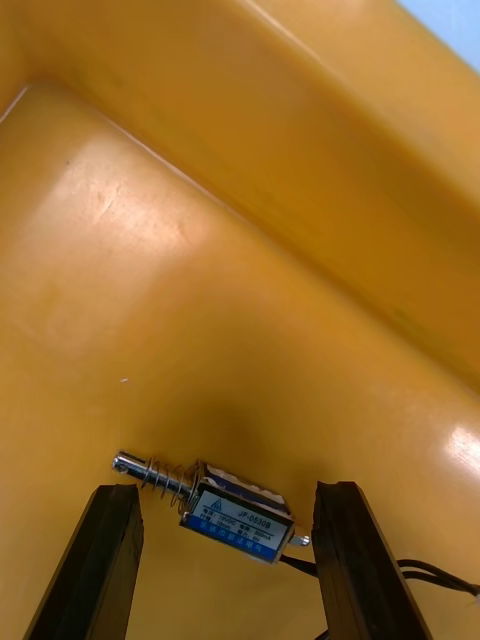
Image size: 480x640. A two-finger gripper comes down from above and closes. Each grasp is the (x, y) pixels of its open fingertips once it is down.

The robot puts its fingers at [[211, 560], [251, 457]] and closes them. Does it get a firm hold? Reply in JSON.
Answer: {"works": true}

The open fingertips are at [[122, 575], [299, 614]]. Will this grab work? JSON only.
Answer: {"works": false, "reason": "misses"}

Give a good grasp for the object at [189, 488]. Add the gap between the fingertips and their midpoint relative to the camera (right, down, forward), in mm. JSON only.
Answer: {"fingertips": [[203, 568], [258, 449]], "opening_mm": 39, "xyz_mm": [0, 60, 118]}

